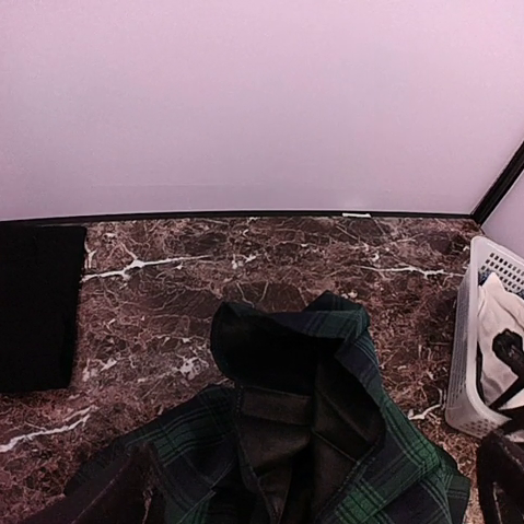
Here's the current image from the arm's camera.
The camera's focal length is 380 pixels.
**Question:** Suppose the tartan at (407, 481) was the goal and the gripper had been traveling to the right as the camera sees it. Has it overshot or stopped short?
**Answer:** stopped short

**Question:** From the camera's view, which side of the gripper, left or right, is the same side the tartan at (407, 481) is on?
**Answer:** right

**Question:** After a quarter turn to the right, which edge would the plain black cloth at (23, 295) be closer to, the bottom or top?
**Answer:** top

